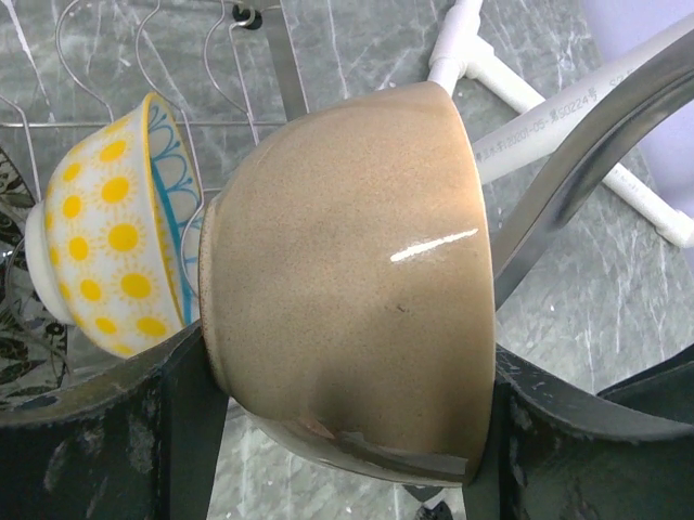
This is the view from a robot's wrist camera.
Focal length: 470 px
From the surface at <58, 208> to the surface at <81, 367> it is 128 millimetres.
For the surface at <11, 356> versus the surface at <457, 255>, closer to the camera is the surface at <457, 255>.
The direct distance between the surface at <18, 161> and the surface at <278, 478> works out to 240 millimetres.
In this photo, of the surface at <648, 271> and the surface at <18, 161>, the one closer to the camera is the surface at <18, 161>.
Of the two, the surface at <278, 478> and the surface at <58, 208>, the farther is the surface at <278, 478>.
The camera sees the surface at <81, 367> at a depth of 254 millimetres.
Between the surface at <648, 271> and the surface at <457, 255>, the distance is 537 millimetres.
